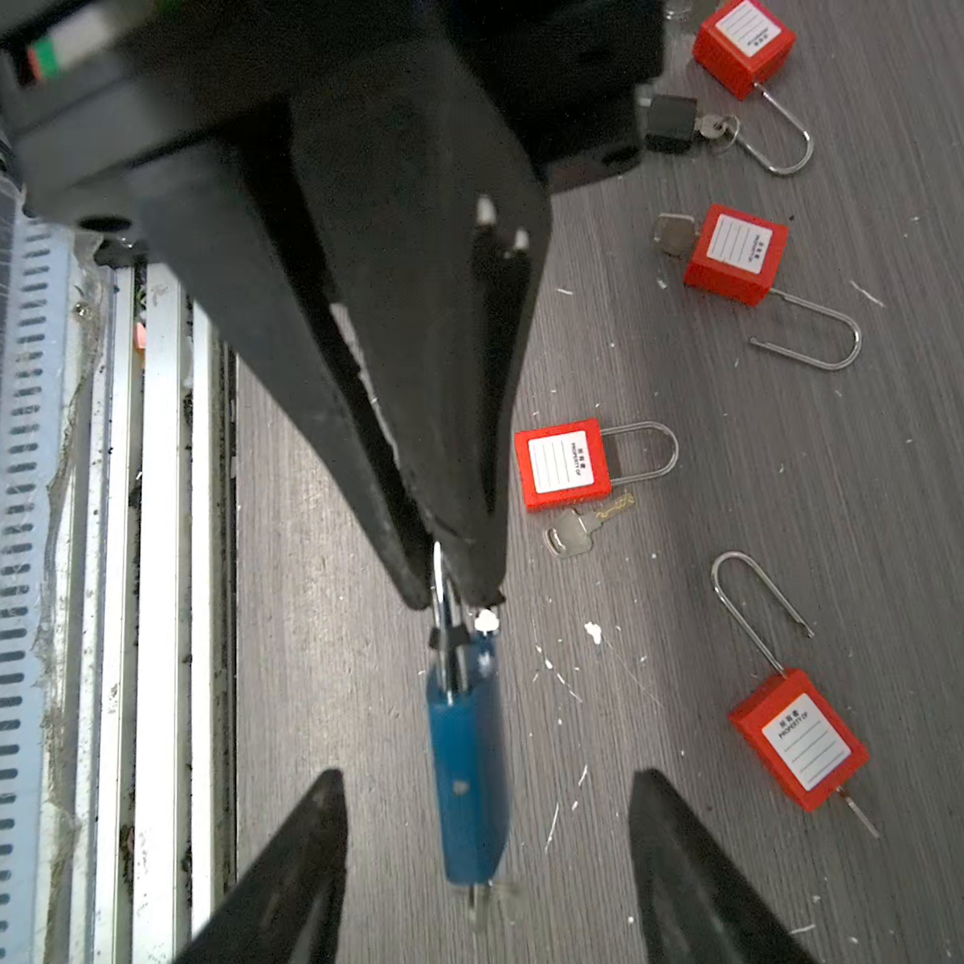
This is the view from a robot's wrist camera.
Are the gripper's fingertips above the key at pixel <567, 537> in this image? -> No.
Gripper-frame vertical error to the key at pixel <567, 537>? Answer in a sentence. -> The gripper's vertical error to the key at pixel <567, 537>, expressed in its own frame, is 6.7 centimeters down.
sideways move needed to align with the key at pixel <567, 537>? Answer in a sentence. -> The horizontal offset in the image from the tool tip to the key at pixel <567, 537> is 4.3 centimeters to the right.
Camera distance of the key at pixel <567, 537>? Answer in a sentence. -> The key at pixel <567, 537> appears at a camera distance of 29.2 centimeters.
